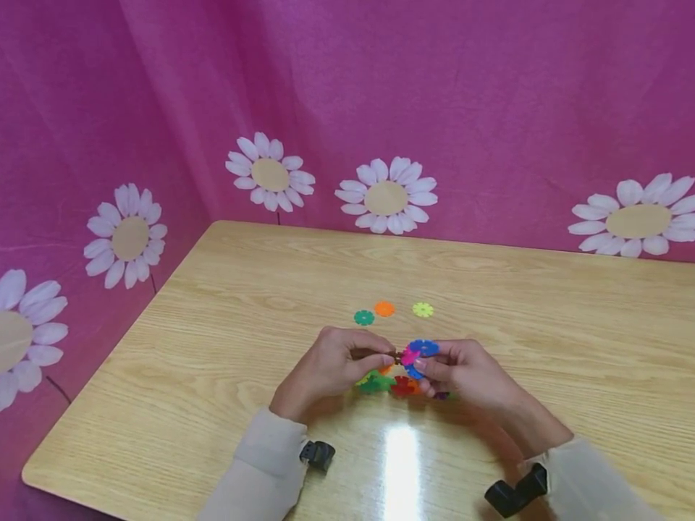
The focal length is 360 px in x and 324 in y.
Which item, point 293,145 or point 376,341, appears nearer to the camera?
point 376,341

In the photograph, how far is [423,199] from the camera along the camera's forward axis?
68.1cm

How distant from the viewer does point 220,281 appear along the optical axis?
2.178ft

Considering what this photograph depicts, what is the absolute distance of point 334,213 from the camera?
73.7cm

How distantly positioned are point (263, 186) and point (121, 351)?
420mm

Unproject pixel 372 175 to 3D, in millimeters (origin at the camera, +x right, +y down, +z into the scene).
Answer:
(43, -169, 653)

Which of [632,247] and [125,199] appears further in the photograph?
[632,247]

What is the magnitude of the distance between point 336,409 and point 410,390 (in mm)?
103

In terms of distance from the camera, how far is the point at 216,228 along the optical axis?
2.567 ft

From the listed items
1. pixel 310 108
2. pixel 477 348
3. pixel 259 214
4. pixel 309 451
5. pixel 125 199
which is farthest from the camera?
pixel 259 214

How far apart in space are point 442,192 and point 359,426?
444mm

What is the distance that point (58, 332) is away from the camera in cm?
42.0

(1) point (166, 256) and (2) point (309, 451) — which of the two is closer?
(2) point (309, 451)

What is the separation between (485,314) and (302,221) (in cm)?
40.3

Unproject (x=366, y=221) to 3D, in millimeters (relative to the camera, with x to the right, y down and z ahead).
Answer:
(36, -88, 736)

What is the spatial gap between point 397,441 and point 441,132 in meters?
0.49

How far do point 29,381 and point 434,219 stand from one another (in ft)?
2.21

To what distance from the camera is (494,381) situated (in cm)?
41.1

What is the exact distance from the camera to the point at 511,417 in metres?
0.40

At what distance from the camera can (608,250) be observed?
0.69 m

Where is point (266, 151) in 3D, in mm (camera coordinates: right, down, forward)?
(-150, -225, 657)

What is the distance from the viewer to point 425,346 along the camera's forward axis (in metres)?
0.42

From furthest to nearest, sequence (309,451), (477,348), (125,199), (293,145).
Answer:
(293,145)
(125,199)
(477,348)
(309,451)
